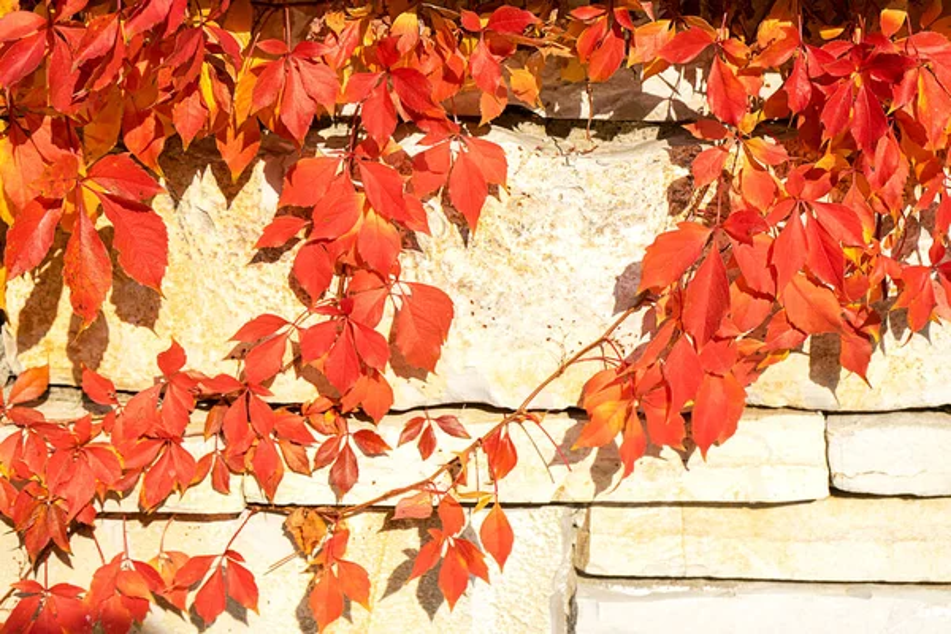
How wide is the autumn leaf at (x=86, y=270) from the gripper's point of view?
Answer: 3.3 cm
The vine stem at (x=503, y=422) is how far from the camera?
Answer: 110.5 cm
